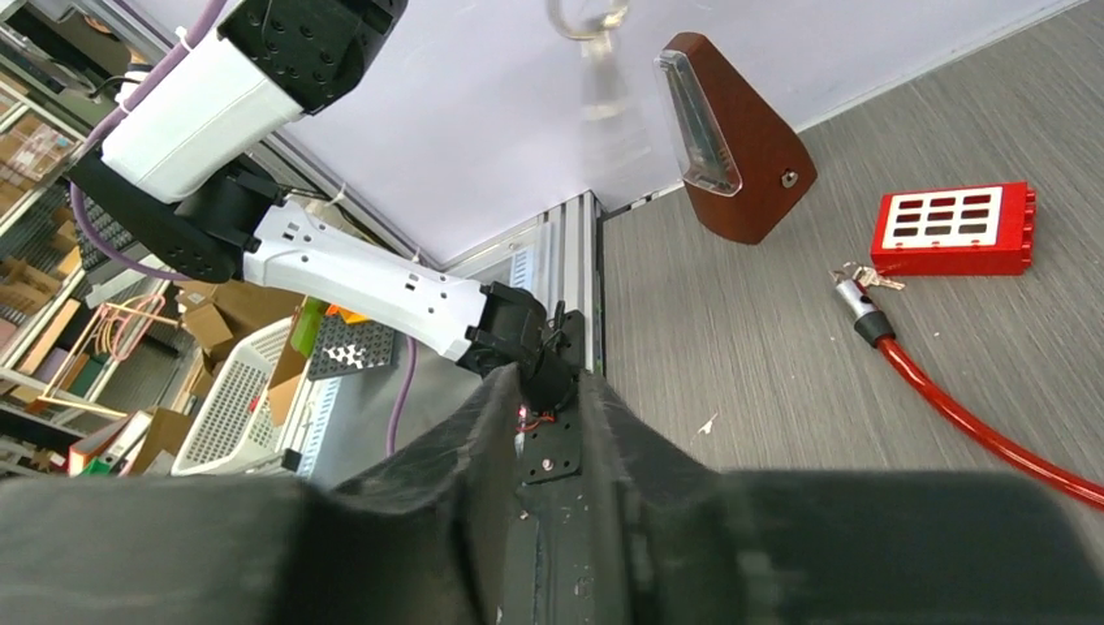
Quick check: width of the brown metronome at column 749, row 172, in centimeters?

It's about 9.8 cm across.

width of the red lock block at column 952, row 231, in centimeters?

Probably around 6.9 cm.

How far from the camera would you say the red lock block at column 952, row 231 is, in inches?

Approximately 16.8 in.

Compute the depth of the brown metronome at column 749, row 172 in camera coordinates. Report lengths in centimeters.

Somewhere near 52.9 cm.

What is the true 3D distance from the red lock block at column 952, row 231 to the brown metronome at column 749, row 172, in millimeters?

Around 174 mm.

